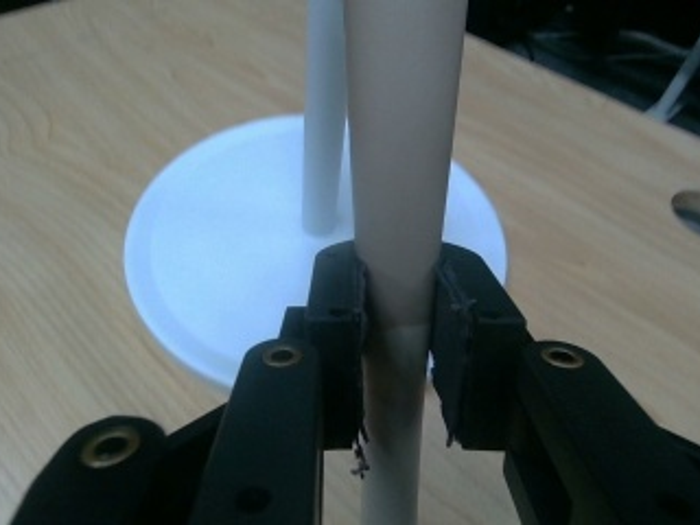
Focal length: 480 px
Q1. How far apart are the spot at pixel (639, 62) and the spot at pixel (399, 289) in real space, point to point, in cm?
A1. 190.0 centimeters

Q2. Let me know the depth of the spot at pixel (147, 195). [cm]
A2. 27.4 centimeters

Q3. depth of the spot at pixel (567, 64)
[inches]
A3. 62.4 inches

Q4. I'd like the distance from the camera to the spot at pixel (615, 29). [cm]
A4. 151.1 centimeters

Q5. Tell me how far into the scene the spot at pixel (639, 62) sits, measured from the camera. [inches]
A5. 62.3 inches

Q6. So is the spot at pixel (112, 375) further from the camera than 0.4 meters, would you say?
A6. no

